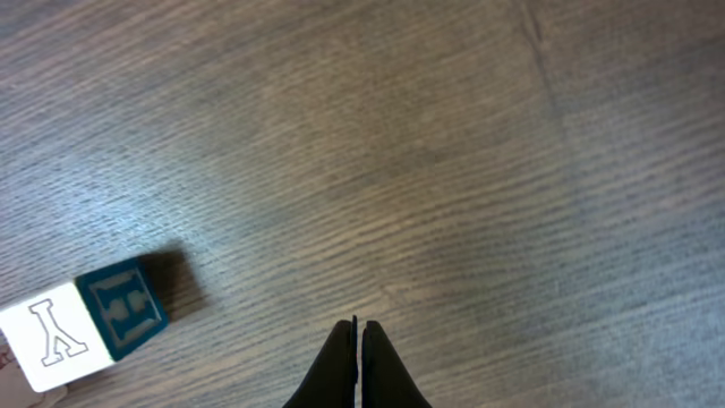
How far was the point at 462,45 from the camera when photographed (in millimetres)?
122

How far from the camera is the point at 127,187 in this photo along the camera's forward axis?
0.137 meters

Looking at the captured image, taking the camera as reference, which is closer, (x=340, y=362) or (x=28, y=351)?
(x=340, y=362)

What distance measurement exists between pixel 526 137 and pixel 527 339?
7.2 cm

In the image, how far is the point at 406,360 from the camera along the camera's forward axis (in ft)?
0.447

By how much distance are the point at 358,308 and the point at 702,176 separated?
125 mm

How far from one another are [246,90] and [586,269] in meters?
0.135

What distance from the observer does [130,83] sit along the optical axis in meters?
0.132

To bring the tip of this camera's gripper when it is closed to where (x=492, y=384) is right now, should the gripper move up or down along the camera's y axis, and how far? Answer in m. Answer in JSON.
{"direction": "down", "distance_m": 0.032}

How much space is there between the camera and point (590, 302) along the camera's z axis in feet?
0.423

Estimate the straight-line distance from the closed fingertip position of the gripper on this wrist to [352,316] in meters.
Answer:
0.033

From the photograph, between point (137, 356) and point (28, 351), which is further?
point (137, 356)

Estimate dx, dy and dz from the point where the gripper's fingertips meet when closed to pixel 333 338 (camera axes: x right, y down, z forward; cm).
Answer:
(-0.5, -0.5, -1.4)

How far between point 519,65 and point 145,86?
131 millimetres

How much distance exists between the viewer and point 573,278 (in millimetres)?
128

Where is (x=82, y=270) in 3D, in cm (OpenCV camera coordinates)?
(-10.8, 2.6, 14.2)

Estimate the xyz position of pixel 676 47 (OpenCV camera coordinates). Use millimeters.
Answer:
(103, -50, 117)

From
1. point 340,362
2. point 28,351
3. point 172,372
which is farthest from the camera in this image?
point 172,372

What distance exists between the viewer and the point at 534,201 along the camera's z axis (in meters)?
0.126

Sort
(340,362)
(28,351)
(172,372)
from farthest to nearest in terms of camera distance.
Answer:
(172,372) > (28,351) > (340,362)

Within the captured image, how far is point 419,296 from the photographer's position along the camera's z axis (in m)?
0.133

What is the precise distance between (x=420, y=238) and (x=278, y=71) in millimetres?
77

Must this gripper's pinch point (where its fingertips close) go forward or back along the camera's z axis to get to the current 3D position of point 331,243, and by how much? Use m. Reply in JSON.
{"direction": "forward", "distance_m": 0.039}

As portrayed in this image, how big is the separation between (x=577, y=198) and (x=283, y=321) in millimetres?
114

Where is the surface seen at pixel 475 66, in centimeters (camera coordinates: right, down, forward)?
(3.9, -4.6, 12.3)

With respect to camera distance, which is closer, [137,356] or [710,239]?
[710,239]

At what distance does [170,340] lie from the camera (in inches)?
5.61
